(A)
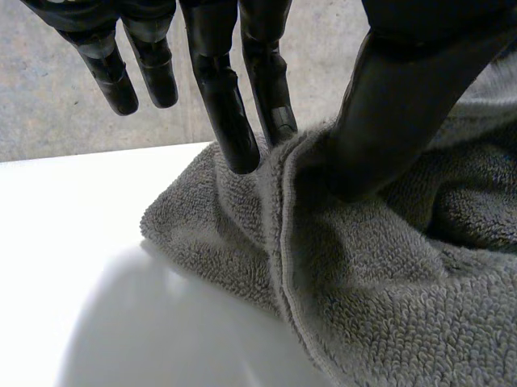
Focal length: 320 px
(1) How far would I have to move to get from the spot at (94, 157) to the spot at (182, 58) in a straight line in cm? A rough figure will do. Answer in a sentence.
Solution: The distance from the spot at (94, 157) to the spot at (182, 58) is 26 cm.
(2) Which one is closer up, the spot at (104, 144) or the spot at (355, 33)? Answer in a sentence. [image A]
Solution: The nearer to the camera, of the spot at (104, 144) and the spot at (355, 33), is the spot at (104, 144).
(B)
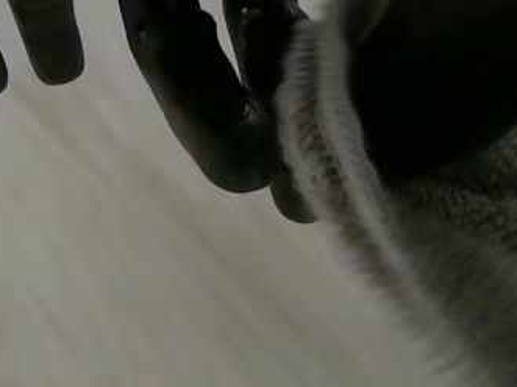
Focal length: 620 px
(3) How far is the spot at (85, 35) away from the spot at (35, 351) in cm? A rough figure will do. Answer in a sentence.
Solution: The spot at (85, 35) and the spot at (35, 351) sit about 35 cm from each other.
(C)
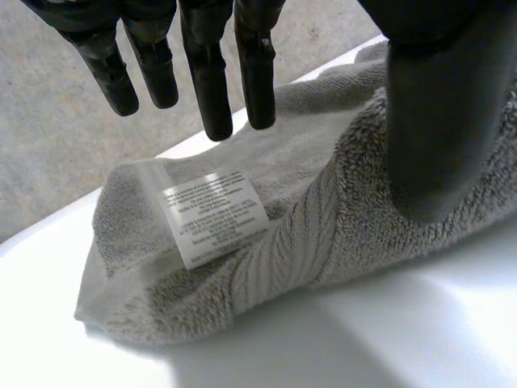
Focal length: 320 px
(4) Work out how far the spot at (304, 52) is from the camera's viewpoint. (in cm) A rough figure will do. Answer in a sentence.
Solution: The spot at (304, 52) has a depth from the camera of 72 cm.
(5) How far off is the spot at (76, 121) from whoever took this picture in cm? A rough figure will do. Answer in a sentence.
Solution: The spot at (76, 121) lies at roughly 57 cm from the camera.
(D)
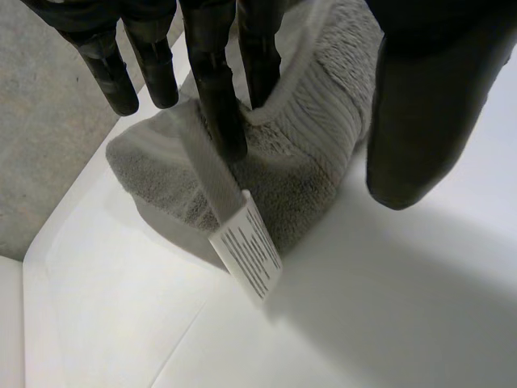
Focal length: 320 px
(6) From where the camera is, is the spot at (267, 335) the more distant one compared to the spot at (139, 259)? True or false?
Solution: False.
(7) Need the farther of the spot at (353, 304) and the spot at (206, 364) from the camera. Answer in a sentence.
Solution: Measured from the camera, the farther of the spot at (353, 304) and the spot at (206, 364) is the spot at (206, 364).
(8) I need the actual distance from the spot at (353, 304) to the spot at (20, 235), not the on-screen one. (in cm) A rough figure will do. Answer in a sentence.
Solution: The Euclidean distance from the spot at (353, 304) to the spot at (20, 235) measures 67 cm.
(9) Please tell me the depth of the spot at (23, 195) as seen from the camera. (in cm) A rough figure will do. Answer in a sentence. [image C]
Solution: From the look of it, the spot at (23, 195) is 57 cm from the camera.
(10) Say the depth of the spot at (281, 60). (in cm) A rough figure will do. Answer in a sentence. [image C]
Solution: The spot at (281, 60) has a depth from the camera of 70 cm.
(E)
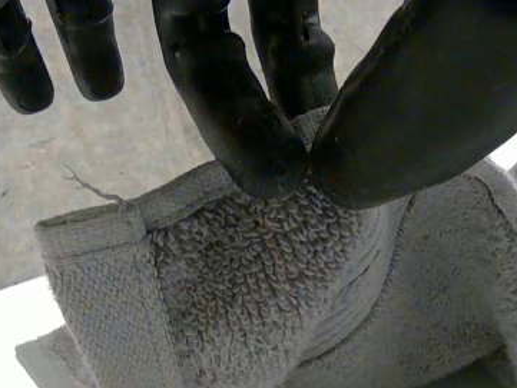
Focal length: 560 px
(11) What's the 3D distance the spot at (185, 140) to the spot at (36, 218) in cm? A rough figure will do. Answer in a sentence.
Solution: From the spot at (185, 140) to the spot at (36, 218) it is 20 cm.
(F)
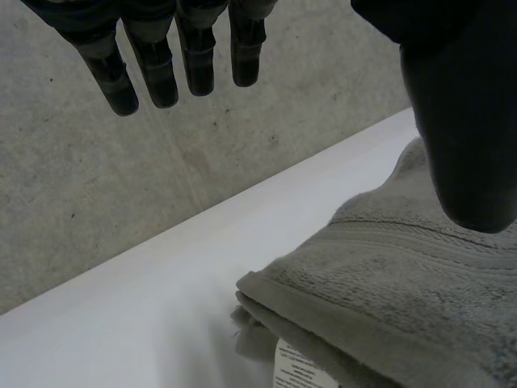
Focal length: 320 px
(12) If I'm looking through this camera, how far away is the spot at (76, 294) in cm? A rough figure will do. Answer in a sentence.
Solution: Looking through the camera, the spot at (76, 294) is about 49 cm away.
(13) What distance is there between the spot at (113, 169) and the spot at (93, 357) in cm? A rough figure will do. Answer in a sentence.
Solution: Going straight from the spot at (113, 169) to the spot at (93, 357) covers 35 cm.
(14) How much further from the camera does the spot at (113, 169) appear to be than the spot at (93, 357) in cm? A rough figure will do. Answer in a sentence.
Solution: Seen from the camera, the spot at (113, 169) lies further off than the spot at (93, 357) by about 26 cm.
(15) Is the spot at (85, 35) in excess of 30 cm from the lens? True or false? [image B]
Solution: True.
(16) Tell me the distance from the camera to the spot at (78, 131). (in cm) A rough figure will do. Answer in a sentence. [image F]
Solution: The distance between the lens and the spot at (78, 131) is 54 cm.
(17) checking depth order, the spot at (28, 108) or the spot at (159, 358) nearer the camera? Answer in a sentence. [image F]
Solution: For the spot at (28, 108) versus the spot at (159, 358), closer to the camera is the spot at (159, 358).
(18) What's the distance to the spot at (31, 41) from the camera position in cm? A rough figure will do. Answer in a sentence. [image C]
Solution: Relative to the camera, the spot at (31, 41) sits at a depth of 52 cm.
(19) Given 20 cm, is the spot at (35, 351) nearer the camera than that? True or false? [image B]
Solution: False.
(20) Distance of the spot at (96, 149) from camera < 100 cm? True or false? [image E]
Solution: True.
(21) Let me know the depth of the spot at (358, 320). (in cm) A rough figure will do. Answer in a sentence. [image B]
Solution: The picture puts the spot at (358, 320) at a depth of 58 cm.
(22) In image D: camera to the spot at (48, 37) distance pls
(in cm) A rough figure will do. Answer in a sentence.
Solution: The picture puts the spot at (48, 37) at a depth of 55 cm.
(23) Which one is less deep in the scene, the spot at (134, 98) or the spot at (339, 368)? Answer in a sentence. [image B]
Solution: From the camera's viewpoint, the closer of the spot at (134, 98) and the spot at (339, 368) is the spot at (339, 368).
